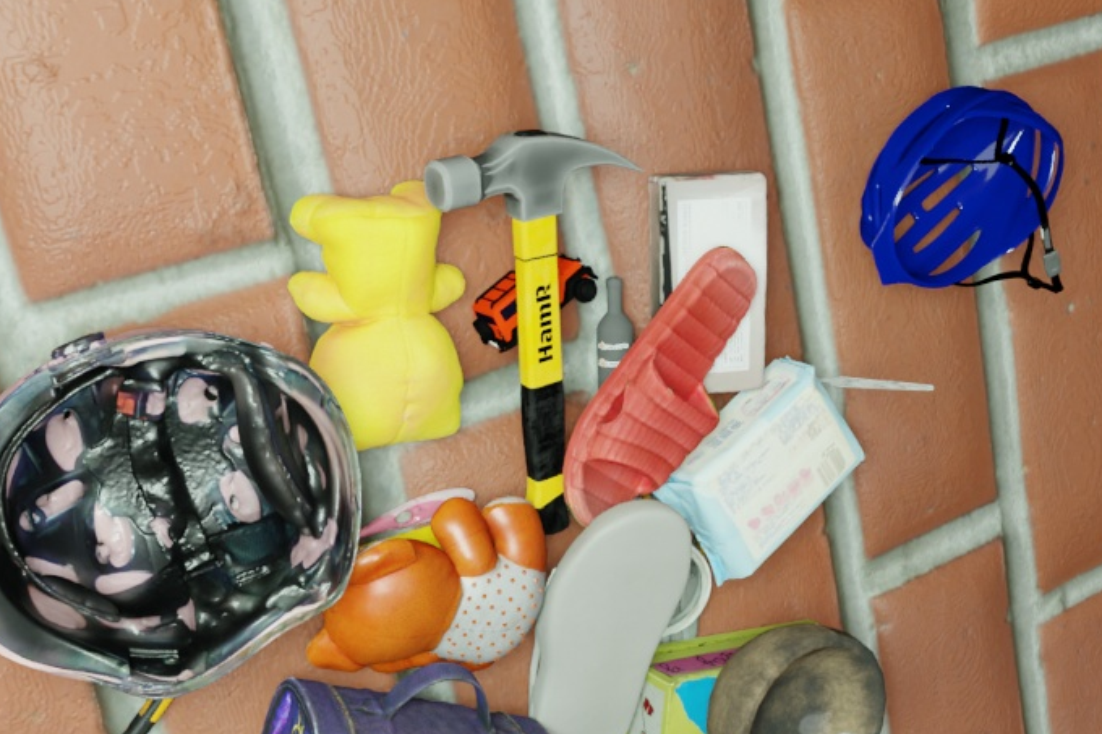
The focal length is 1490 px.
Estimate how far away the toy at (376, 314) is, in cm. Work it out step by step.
Endpoints: (376, 196), (376, 448)
Real span ≈ 18.1 cm
Span in the image = 448 − 196 = 252 px
Depth = focal length × real span / span in the image = 1490 × 18.1 / 252 = 107.0 cm
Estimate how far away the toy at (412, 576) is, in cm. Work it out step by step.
Endpoints: (325, 612), (539, 610)
Real span ≈ 15.9 cm
Span in the image = √((539 − 325)² + (612 − 610)²) = 214 px
Depth = focal length × real span / span in the image = 1490 × 15.9 / 214 = 110.7 cm
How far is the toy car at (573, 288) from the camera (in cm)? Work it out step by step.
Endpoints: (478, 336), (590, 267)
Real span ≈ 10.1 cm
Span in the image = √((590 − 478)² + (336 − 267)²) = 132 px
Depth = focal length × real span / span in the image = 1490 × 10.1 / 132 = 114.0 cm
